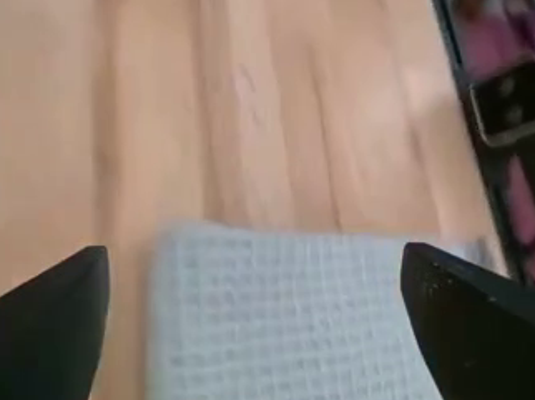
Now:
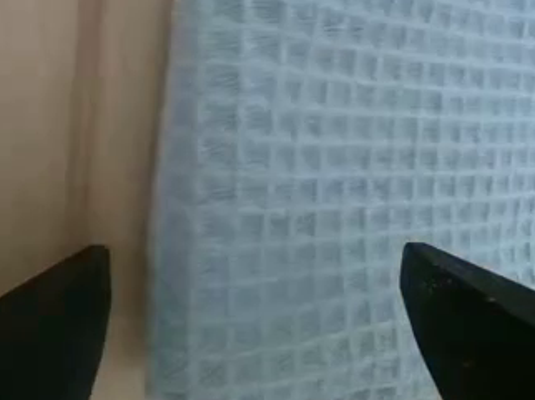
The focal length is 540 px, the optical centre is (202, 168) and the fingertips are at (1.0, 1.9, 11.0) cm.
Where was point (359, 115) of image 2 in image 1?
[259, 344]
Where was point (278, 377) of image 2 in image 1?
out of view
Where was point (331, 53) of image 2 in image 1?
[233, 314]
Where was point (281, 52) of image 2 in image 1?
[202, 321]
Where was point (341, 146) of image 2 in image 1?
[251, 366]
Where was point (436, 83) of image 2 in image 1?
[307, 316]
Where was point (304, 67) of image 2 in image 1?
[219, 325]
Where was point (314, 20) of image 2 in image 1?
[219, 299]
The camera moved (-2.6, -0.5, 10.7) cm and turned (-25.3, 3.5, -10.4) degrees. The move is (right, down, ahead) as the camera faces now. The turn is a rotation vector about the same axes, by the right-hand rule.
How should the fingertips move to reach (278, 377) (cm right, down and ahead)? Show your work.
In image 1: out of view, so can't triangulate
Depth by eye ≈ 11.8 cm
Right of the camera = (x - centre x) * depth / focal length = (278 - 202) * 11.8 / 540 = 1.7 cm
Down from the camera = (y - centre y) * depth / focal length = (377 - 168) * 11.8 / 540 = 4.6 cm
Offset = (right, down, depth) - fingertips = (1.7, 4.6, 11.8) - (1.0, 1.9, 11.0) = (0.7, 2.7, 0.8) cm
Between the fingers? no
